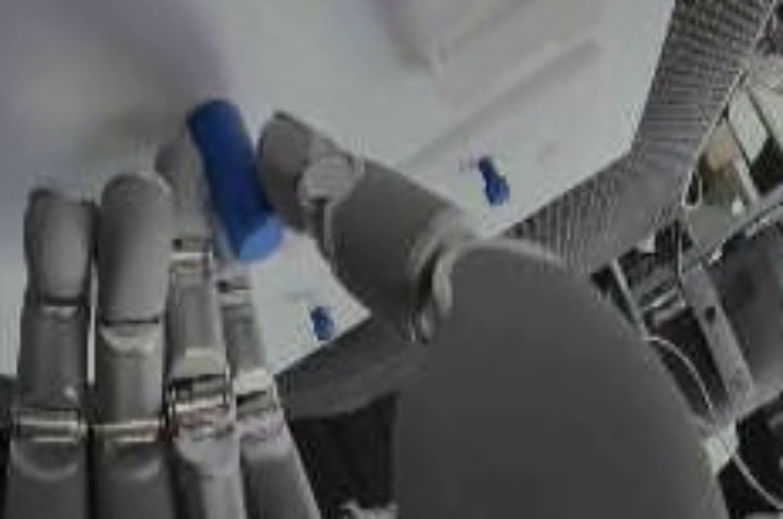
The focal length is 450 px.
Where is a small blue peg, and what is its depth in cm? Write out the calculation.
Location: (234, 176)
Opposite edges: (207, 102), (258, 259)
Apparent size = √((258 − 207)² + (259 − 102)²) = 165 px
Actual size ≈ 4.2 cm
Distance = focal length × actual size / apparent size = 450 × 4.2 / 165 = 11.5 cm
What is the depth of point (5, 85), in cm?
9.6
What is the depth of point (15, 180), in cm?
12.2
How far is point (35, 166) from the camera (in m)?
0.12
